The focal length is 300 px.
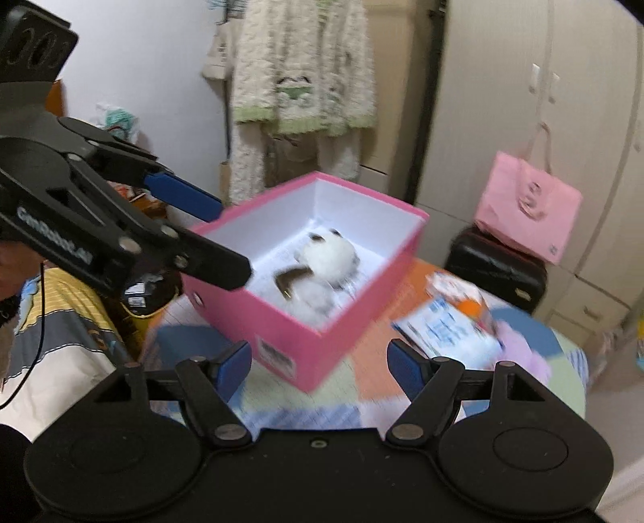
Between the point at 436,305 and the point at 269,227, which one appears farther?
the point at 269,227

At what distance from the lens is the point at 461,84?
763mm

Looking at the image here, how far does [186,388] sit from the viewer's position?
0.243ft

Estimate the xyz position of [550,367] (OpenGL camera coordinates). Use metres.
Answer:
(0.354, -0.134, -0.340)

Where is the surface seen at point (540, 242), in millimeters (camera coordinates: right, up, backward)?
(689, 112, -740)

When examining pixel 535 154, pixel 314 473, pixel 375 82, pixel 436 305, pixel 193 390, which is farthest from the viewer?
pixel 375 82

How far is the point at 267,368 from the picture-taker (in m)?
0.324

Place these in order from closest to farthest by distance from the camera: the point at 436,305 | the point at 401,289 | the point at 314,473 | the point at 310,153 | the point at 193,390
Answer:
the point at 314,473 → the point at 193,390 → the point at 436,305 → the point at 401,289 → the point at 310,153

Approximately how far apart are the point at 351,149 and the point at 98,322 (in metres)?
1.162

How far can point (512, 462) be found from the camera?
39mm

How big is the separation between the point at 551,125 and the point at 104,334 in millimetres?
1554

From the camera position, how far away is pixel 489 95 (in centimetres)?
72.9

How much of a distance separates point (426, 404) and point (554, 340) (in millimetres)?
493

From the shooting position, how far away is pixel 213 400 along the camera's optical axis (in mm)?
69

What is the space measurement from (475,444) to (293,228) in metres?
0.494

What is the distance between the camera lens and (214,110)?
1.278 m

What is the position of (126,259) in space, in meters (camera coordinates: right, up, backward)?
(-0.060, 0.006, -0.080)

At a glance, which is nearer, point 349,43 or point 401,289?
point 401,289

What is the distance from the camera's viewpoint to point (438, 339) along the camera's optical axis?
33.5 cm

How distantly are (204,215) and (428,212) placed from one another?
3.434 feet

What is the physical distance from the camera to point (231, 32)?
89.7 cm

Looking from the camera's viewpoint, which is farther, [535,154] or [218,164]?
[218,164]

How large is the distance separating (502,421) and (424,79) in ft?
4.503
